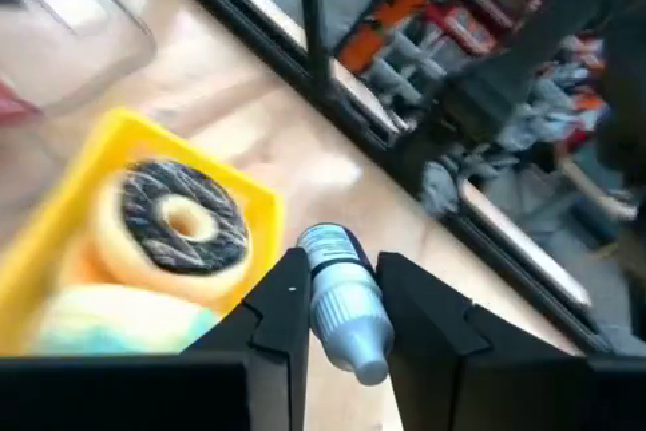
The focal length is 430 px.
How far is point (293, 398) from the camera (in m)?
0.062
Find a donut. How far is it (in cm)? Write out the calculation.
Pixel: (170, 232)
Edge pixels: (95, 208), (249, 248)
Apparent size = sqrt((249 - 95)^2 + (248 - 208)^2) = 159 px
Real size: about 7.5 cm
Distance from the camera = focal length * real size / apparent size = 430 * 7.5 / 159 = 20.3 cm
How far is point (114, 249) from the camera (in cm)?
18.5
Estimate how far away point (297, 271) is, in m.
0.090
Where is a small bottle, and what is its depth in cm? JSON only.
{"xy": [352, 325], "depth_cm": 8.3}
